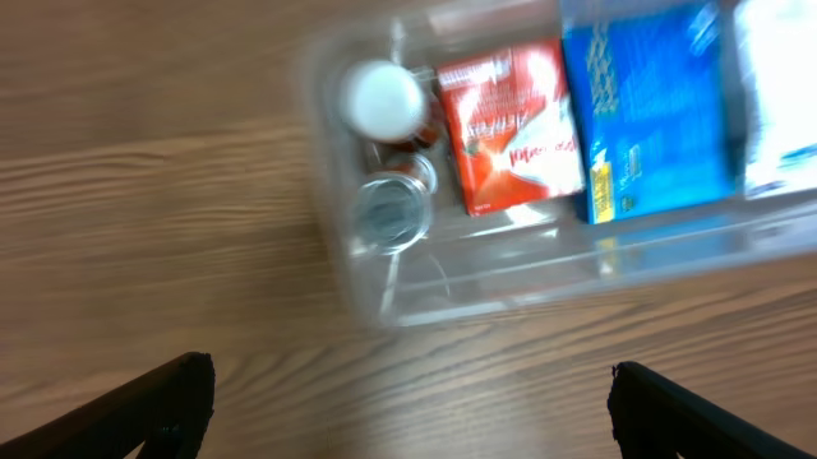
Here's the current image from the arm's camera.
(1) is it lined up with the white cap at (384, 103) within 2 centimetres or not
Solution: No
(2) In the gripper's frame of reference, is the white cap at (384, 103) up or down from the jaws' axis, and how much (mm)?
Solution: up by 47
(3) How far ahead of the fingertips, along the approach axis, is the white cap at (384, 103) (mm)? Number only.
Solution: 89
